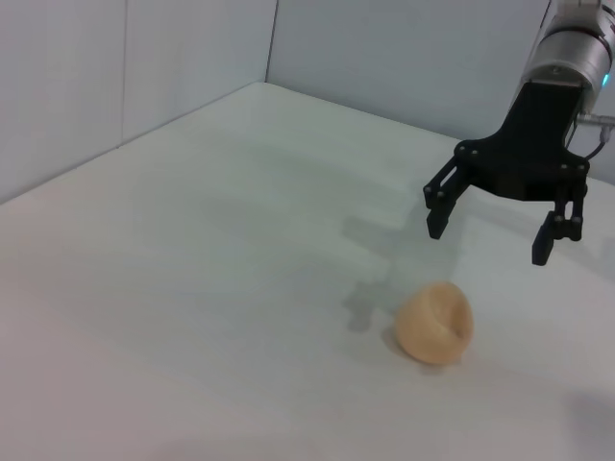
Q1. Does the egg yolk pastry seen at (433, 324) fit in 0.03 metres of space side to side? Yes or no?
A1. no

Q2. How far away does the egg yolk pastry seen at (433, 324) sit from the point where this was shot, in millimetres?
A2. 428

